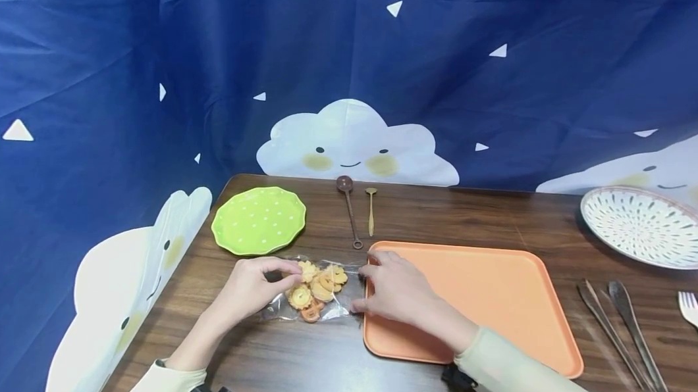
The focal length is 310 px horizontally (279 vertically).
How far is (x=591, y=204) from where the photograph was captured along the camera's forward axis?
2.189 ft

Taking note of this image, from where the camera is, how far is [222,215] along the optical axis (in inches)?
27.24

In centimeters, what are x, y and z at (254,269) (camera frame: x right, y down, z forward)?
(-14.6, 12.6, 48.6)

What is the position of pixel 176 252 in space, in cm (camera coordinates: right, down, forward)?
(-33.3, 12.0, 59.6)

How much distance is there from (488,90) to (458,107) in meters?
0.054

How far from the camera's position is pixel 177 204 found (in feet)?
1.774

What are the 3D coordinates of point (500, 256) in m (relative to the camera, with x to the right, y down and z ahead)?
(0.265, 0.118, 0.574)

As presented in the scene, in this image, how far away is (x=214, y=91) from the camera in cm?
57.4

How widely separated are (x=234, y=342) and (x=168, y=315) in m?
0.143

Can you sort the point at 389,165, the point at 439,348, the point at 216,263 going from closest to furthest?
the point at 439,348 → the point at 216,263 → the point at 389,165

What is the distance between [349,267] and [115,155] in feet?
1.369

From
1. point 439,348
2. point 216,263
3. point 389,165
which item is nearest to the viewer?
point 439,348

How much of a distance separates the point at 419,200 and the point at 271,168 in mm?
365

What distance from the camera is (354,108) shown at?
59.0 cm

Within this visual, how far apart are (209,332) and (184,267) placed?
241 mm

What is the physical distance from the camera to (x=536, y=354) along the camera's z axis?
462 mm

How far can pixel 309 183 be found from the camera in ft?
2.567

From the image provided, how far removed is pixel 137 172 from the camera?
39.8cm

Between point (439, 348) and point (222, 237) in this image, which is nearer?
point (439, 348)

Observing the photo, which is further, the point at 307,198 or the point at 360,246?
the point at 307,198

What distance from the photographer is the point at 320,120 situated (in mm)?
625

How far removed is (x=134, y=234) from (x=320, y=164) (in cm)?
40.5

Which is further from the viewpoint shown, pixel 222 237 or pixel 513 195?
pixel 513 195
